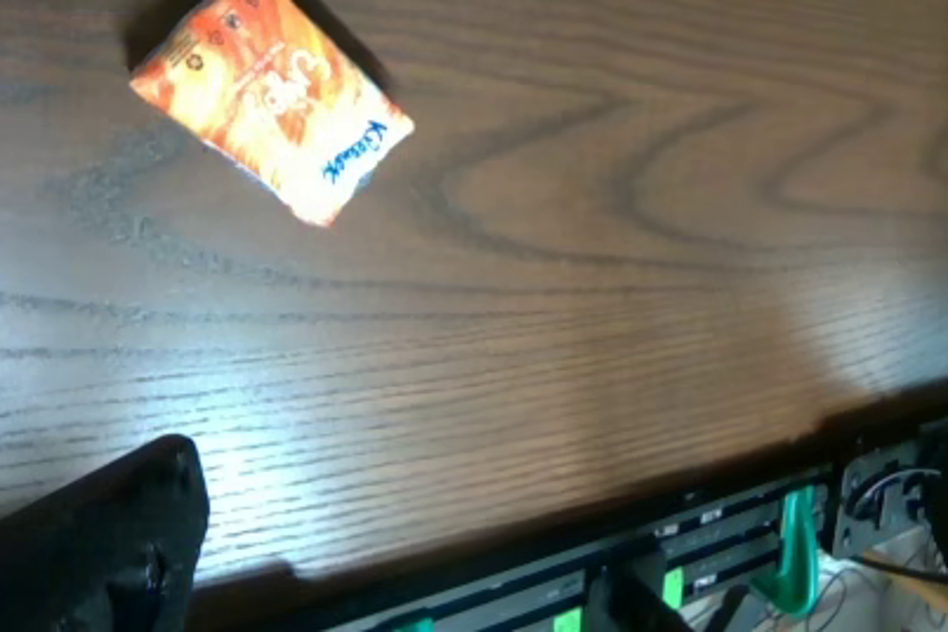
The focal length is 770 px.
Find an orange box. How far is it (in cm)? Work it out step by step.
Location: (248, 76)
Opposite edges: (185, 18), (360, 183)
Size in pixels = √((360 − 185)² + (183 − 18)²) = 241 px
Physical size ≈ 7.3 cm
Distance from the camera = focal length × physical size / size in pixels = 770 × 7.3 / 241 = 23.3 cm
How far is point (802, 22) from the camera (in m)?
0.403
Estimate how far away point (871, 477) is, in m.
0.467
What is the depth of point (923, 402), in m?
0.533
